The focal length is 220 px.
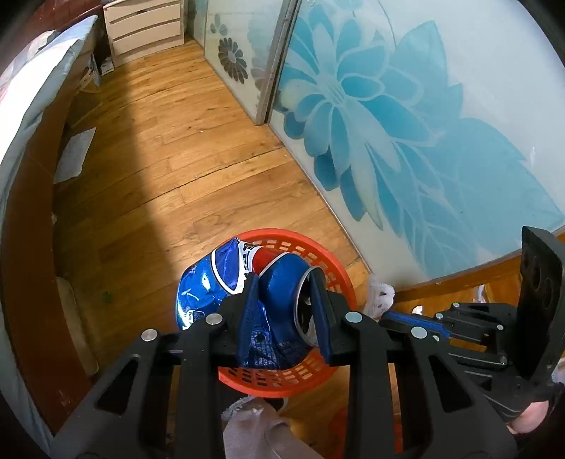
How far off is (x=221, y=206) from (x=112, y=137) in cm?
57.9

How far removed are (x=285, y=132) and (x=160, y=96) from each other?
622 millimetres

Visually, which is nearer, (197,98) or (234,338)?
(234,338)

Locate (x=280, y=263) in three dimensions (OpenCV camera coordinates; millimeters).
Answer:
(-1, 21, 128)

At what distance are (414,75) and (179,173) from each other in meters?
0.675

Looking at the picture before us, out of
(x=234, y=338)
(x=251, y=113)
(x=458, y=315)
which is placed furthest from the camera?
(x=251, y=113)

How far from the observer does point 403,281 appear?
512 mm

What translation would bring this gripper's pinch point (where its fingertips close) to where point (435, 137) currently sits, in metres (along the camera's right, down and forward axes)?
(0.273, -0.195, 0.161)

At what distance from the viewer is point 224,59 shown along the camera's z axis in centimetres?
73.0

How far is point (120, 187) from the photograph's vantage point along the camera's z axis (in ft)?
1.838

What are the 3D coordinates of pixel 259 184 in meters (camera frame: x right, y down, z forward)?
(-0.071, -0.132, 0.665)

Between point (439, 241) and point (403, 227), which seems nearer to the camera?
point (439, 241)

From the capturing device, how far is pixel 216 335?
0.238 ft

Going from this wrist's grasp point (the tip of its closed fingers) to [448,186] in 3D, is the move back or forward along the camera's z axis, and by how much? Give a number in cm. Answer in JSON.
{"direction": "forward", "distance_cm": 18.1}

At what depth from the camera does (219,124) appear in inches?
28.76

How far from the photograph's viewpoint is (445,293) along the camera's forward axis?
39.5 centimetres

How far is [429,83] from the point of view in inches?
9.61

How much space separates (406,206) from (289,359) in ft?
1.402

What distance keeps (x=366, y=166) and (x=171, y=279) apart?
1.863 feet

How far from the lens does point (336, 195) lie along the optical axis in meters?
0.621

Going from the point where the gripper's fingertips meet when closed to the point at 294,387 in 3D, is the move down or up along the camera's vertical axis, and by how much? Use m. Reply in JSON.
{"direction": "down", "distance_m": 0.211}

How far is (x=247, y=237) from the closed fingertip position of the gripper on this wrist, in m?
0.216

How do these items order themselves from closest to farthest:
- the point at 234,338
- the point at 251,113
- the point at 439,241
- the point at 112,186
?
the point at 234,338 → the point at 439,241 → the point at 112,186 → the point at 251,113

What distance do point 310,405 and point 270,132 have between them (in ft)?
2.998

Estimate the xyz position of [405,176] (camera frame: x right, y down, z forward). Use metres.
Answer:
(0.255, -0.105, 0.390)

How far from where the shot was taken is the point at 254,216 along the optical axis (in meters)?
0.625

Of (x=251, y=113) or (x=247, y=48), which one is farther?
(x=251, y=113)
